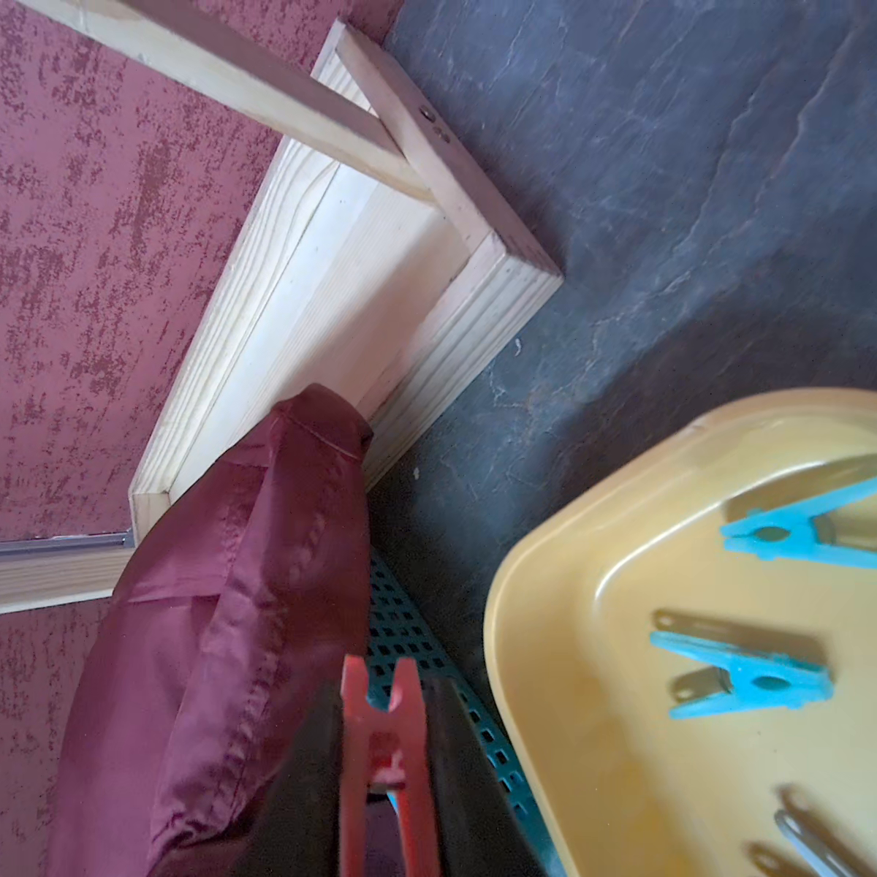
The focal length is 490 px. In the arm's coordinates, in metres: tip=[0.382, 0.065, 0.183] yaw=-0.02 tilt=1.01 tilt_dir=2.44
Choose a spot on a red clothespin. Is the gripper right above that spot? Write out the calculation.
Red clothespin: pixel (381, 758)
Where the gripper would land: (699, 592)
Offset right in the picture ~ 0.017 m (measured in the arm's xy plane; from this camera angle, the point appears left of the landing spot)
Offset up in the picture ~ 0.002 m
Picture right, in the arm's axes = (cos(yaw), sin(yaw)) = (cos(-0.02), sin(-0.02)) = (1.000, -0.020)
Picture up, in the arm's axes = (-sin(yaw), cos(yaw)) = (0.020, 1.000)
Move = offset right * picture right + offset up * picture up = 0.017 * (1.000, -0.020) + 0.002 * (0.020, 1.000) = (0.017, 0.002) m
Goal = tip + move = (0.382, 0.065) + (0.017, 0.002) = (0.399, 0.067) m
Distance to move = sqrt(0.017**2 + 0.002**2) = 0.017 m
Lined up (within 0.02 m)? 0.017 < 0.02, so yes
